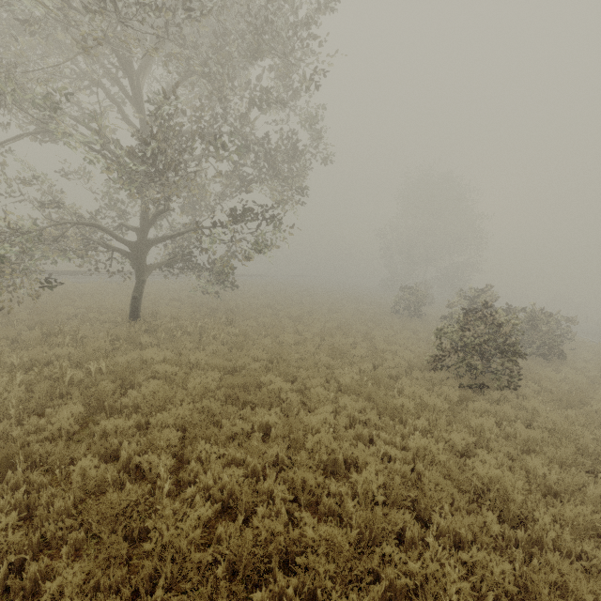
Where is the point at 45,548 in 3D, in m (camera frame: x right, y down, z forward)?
(-3.13, 3.05, 3.69)

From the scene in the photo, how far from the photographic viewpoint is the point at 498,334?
1024 centimetres

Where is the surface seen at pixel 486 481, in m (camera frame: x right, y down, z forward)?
(3.31, 3.21, 5.34)

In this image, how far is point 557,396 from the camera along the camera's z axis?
9742 millimetres

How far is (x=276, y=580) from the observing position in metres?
3.43

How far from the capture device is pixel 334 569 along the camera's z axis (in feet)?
11.2

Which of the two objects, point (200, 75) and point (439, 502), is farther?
point (200, 75)

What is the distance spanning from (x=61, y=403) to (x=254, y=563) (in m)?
5.58

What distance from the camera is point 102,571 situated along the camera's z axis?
129 inches

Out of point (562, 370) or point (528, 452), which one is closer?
point (528, 452)

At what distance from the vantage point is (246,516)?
4445mm

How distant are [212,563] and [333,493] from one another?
2.13 meters

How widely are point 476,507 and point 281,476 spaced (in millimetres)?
3398

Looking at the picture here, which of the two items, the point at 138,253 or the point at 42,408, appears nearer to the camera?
the point at 42,408

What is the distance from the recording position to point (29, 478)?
4.46 meters

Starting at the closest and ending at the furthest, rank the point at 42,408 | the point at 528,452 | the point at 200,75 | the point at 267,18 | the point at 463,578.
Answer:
the point at 463,578
the point at 42,408
the point at 528,452
the point at 267,18
the point at 200,75

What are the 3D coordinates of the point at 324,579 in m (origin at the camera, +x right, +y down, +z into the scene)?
(0.27, 3.12, 3.36)

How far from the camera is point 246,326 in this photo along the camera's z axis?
15.5 metres

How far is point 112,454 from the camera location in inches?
203

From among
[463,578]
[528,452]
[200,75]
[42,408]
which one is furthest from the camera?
[200,75]
